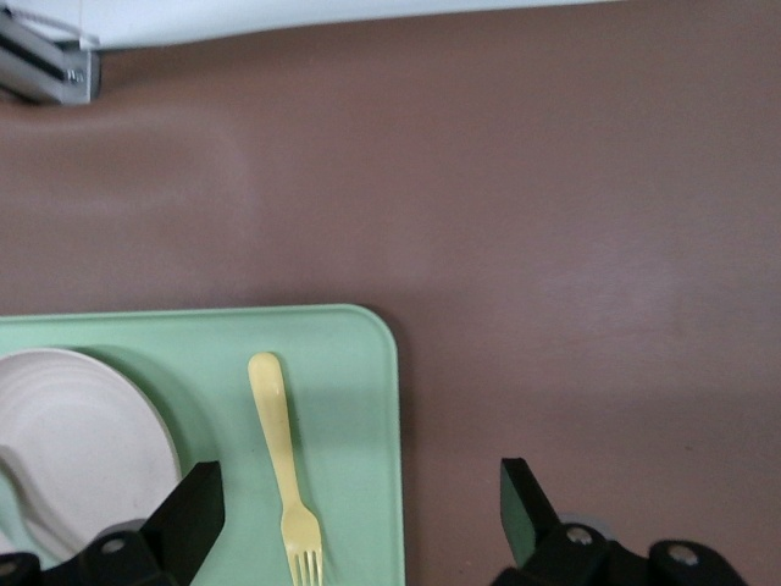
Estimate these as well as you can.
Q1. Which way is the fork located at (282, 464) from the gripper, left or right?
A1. left

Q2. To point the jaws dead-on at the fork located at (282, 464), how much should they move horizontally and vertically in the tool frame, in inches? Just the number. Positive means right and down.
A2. -2.5, 2.8

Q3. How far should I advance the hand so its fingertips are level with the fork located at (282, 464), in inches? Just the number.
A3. 5.8

